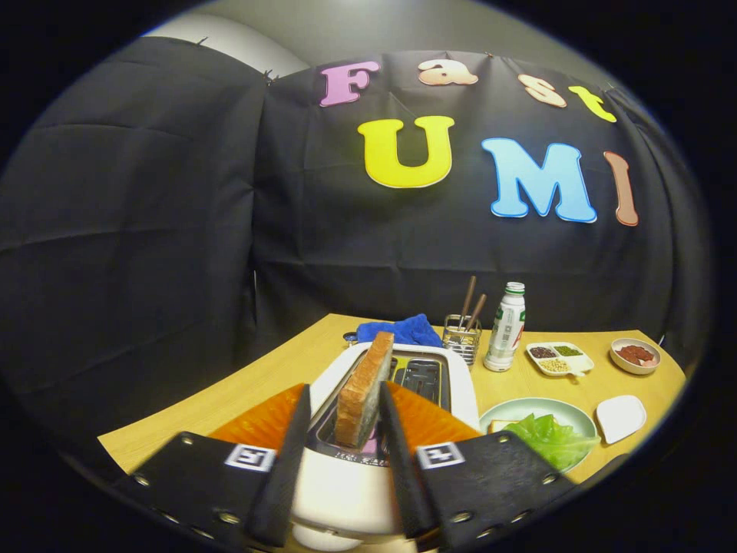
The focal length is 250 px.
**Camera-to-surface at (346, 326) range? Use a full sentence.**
From the viewpoint of this photo, the surface at (346, 326) is 723 millimetres away.

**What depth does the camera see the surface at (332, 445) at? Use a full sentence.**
Relative to the camera, the surface at (332, 445) sits at a depth of 106 millimetres.

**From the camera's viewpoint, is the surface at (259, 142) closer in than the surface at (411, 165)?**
No.

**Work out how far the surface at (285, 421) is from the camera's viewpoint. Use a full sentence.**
By my estimate, the surface at (285, 421) is 86 millimetres from the camera.

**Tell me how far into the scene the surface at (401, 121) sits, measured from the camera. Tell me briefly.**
The depth of the surface at (401, 121) is 691 millimetres.

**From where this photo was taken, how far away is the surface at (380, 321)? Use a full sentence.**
The camera sees the surface at (380, 321) at a depth of 792 millimetres.

